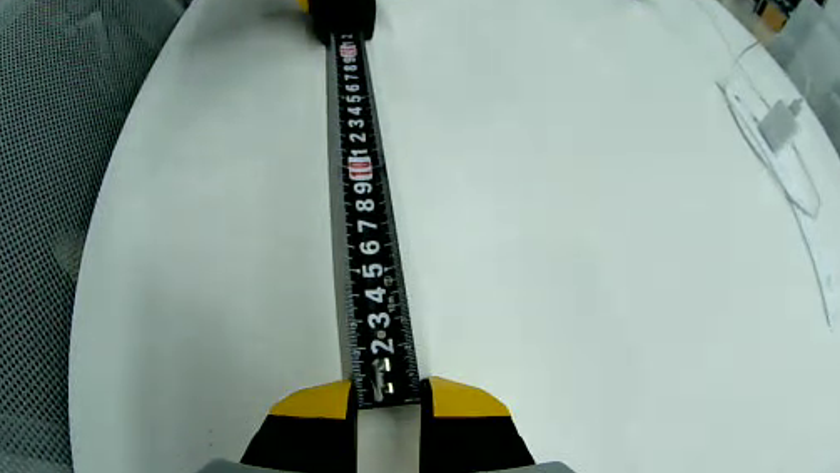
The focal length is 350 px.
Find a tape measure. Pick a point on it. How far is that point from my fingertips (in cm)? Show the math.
Where the fingertips would meet: pixel (401, 367), depth: about 12.5 cm
Tape measure: pixel (376, 325), depth: about 12.9 cm
Forward = object depth - fingertip depth = 12.9 - 12.5 = 0.4 cm
Right of the fingertips: about -0.9 cm
Down from the fingertips: about -1.6 cm
Straight-line distance = sqrt(forward^2 + right^2 + down^2) = sqrt(0.4^2 + (-0.9)^2 + (-1.6)^2) = 1.9 cm
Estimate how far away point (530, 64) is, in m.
0.22
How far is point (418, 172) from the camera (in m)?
0.17
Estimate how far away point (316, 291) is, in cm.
14.3
